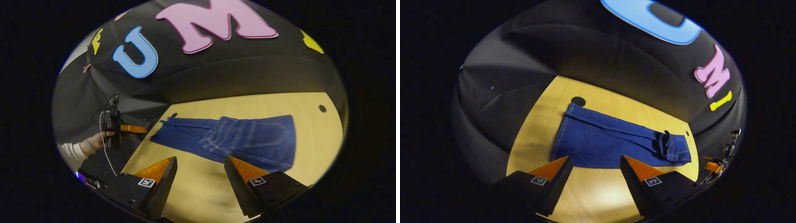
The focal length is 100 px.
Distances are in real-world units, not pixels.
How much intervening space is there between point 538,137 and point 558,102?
15.8 centimetres

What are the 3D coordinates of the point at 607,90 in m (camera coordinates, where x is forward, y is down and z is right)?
(0.463, -0.125, 0.046)

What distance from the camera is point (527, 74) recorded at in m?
0.293

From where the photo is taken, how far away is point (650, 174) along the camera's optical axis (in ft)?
0.254

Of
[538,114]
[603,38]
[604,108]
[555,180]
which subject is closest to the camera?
[555,180]

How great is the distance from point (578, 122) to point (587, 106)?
0.089m

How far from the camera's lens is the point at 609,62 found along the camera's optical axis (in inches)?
11.68

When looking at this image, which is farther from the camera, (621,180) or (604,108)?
(604,108)

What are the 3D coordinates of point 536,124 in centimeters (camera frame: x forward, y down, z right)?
(25.6, 3.6, -18.6)

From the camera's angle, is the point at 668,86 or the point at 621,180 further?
the point at 668,86

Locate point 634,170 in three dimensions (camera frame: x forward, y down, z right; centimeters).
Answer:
(9.3, 7.7, 4.3)

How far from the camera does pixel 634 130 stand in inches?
13.97

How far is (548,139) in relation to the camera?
245mm

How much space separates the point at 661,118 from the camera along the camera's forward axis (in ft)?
1.641

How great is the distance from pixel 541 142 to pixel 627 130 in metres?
0.291

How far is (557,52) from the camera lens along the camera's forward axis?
25.9cm

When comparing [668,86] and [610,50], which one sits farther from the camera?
[668,86]

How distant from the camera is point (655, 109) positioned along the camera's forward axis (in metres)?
0.538

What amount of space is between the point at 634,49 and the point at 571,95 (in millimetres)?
293

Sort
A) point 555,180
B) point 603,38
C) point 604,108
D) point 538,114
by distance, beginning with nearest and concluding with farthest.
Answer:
1. point 555,180
2. point 603,38
3. point 538,114
4. point 604,108

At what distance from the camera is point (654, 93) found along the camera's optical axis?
16.00 inches

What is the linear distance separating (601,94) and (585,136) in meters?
0.229

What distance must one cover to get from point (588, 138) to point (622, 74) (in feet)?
0.935
